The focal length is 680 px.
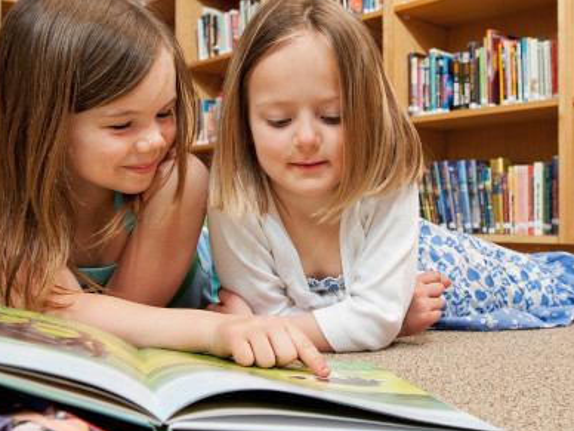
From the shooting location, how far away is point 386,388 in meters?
0.51

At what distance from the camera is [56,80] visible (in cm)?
86

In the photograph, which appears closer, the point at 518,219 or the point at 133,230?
the point at 133,230

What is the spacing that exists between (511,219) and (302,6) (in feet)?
5.01

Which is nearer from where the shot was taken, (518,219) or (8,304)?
(8,304)

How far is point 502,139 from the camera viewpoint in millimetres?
2535

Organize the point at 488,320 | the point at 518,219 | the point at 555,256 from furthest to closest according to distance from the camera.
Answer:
1. the point at 518,219
2. the point at 555,256
3. the point at 488,320

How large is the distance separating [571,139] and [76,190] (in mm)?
1558

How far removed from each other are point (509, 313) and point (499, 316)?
0.03 metres

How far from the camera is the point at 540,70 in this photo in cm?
216

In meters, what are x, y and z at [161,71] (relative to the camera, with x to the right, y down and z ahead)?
(-0.16, -0.18, 0.89)

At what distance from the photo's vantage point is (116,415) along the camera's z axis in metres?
0.39

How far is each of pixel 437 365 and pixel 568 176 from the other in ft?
4.51

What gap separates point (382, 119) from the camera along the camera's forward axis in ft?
2.99

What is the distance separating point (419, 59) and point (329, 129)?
172 centimetres

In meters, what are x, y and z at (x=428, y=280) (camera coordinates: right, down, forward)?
(0.21, 0.10, 1.00)

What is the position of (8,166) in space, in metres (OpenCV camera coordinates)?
(-0.35, -0.06, 0.90)

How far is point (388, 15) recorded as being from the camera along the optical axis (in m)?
2.49

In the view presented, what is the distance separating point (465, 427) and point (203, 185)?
2.04 ft

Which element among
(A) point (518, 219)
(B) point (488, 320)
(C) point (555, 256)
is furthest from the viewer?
(A) point (518, 219)

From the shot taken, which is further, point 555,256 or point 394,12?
point 394,12

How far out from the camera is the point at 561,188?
2.00 meters

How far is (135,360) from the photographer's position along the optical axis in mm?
534
